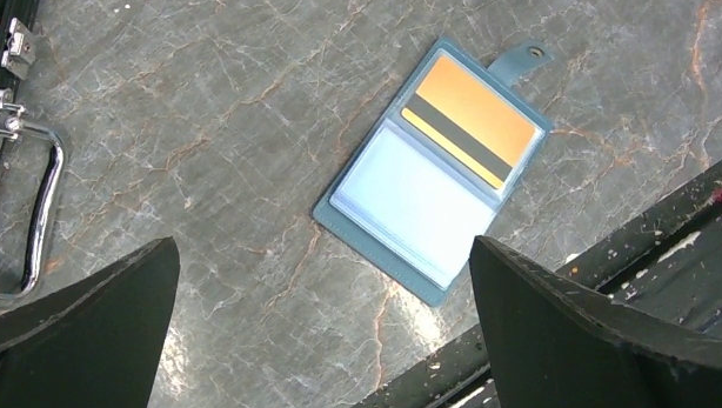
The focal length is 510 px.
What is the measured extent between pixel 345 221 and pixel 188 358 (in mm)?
125

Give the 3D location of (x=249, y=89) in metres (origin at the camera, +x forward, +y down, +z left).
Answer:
(0.324, -0.074, 0.072)

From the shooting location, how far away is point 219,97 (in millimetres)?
318

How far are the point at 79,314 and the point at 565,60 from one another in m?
0.380

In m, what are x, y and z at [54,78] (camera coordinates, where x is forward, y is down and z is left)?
(0.295, -0.076, 0.186)

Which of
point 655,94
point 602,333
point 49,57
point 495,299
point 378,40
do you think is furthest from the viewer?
point 655,94

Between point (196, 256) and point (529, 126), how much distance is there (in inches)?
9.46

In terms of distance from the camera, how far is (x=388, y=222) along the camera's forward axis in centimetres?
32.7

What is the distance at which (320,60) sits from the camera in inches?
13.28

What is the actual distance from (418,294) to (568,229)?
122 millimetres

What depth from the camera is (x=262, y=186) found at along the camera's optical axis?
0.320 metres

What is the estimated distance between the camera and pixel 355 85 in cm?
34.2

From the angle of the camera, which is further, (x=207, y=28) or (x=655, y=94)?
(x=655, y=94)

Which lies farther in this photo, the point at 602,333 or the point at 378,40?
the point at 378,40

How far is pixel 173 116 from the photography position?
1.017 ft

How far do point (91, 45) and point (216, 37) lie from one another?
7.7cm

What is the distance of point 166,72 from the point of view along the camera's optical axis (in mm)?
311

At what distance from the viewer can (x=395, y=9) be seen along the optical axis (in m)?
0.354

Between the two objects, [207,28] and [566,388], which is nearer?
[566,388]

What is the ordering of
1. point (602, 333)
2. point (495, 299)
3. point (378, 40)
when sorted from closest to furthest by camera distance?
point (602, 333), point (495, 299), point (378, 40)

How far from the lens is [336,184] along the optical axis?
1.069 ft

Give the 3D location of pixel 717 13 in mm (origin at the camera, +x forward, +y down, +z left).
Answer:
(425, -156, -291)

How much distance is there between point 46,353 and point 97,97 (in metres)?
0.265
